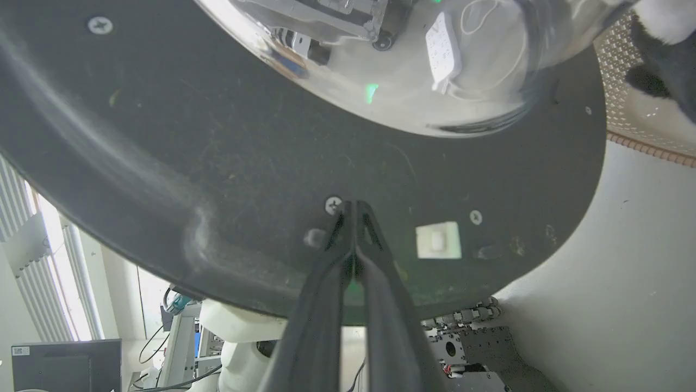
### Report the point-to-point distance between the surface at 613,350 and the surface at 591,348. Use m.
0.032 m

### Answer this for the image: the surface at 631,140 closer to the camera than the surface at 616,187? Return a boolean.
true

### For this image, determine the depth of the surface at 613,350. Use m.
0.394 m

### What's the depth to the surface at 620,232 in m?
0.403 m

